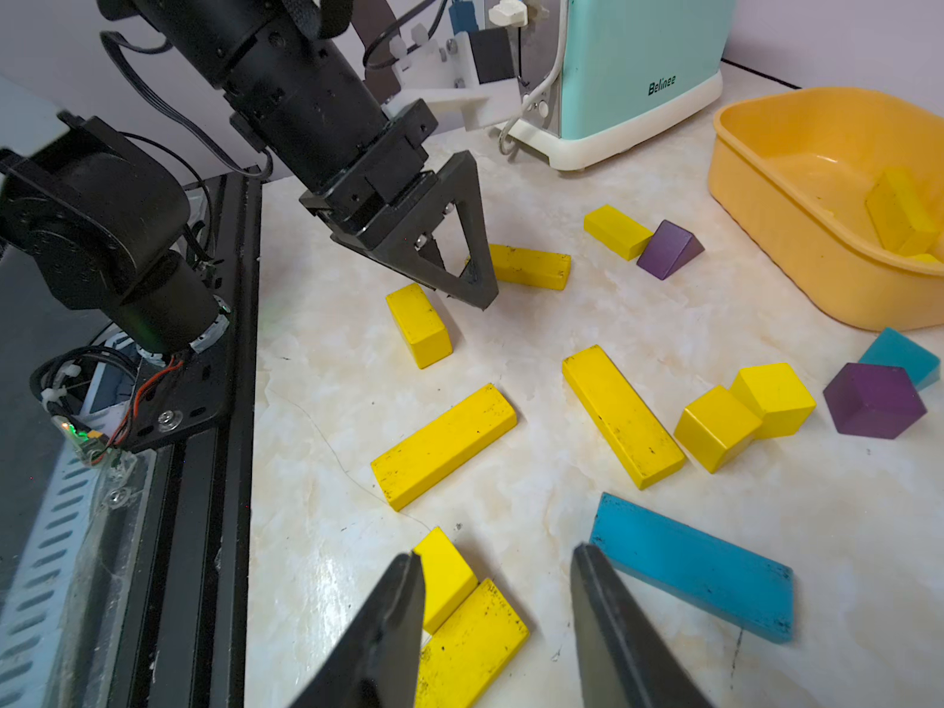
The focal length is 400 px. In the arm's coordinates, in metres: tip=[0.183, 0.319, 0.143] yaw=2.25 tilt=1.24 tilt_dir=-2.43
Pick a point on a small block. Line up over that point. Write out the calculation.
Small block: pixel (421, 461)
Spot straight below the gripper: (521, 667)
Offset right in the picture ≈ -0.057 m
Offset up in the picture ≈ 0.092 m
Picture right, in the arm's axes = (cos(yaw), sin(yaw)) = (cos(2.25), sin(2.25)) = (-0.628, 0.778)
Picture up, in the arm's axes = (-sin(yaw), cos(yaw)) = (-0.778, -0.628)
Move = offset right · picture right + offset up · picture up = -0.057 · (-0.628, 0.778) + 0.092 · (-0.778, -0.628) = (-0.036, -0.102) m
Goal = tip + move = (0.183, 0.319) + (-0.036, -0.102) = (0.147, 0.217) m
Length of the move = √((-0.036)² + (-0.102)²) = 0.108 m
Lined up already (within 0.02 m)? 0.108 ≥ 0.02, so no
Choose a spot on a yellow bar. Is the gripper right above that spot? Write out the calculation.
Yellow bar: pixel (644, 446)
Spot straight below the gripper: (521, 667)
Offset right in the picture ≈ 0.076 m
Offset up in the picture ≈ 0.096 m
Picture right, in the arm's axes = (cos(yaw), sin(yaw)) = (cos(2.25), sin(2.25)) = (-0.628, 0.778)
Picture up, in the arm's axes = (-sin(yaw), cos(yaw)) = (-0.778, -0.628)
Move = offset right · picture right + offset up · picture up = 0.076 · (-0.628, 0.778) + 0.096 · (-0.778, -0.628) = (-0.122, -0.001) m
Goal = tip + move = (0.183, 0.319) + (-0.122, -0.001) = (0.061, 0.318) m
Length of the move = √((-0.122)² + (-0.001)²) = 0.122 m
Lined up (within 0.02 m)? 0.122 ≥ 0.02, so no
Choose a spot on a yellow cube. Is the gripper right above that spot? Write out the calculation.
Yellow cube: pixel (768, 389)
Spot straight below the gripper: (521, 667)
Offset right in the picture ≈ 0.148 m
Offset up in the picture ≈ 0.117 m
Picture right, in the arm's axes = (cos(yaw), sin(yaw)) = (cos(2.25), sin(2.25)) = (-0.628, 0.778)
Picture up, in the arm's axes = (-sin(yaw), cos(yaw)) = (-0.778, -0.628)
Move = offset right · picture right + offset up · picture up = 0.148 · (-0.628, 0.778) + 0.117 · (-0.778, -0.628) = (-0.184, 0.042) m
Goal = tip + move = (0.183, 0.319) + (-0.184, 0.042) = (-0.001, 0.361) m
Length of the move = √((-0.184)² + 0.042²) = 0.189 m
Lined up (within 0.02 m)? 0.189 ≥ 0.02, so no
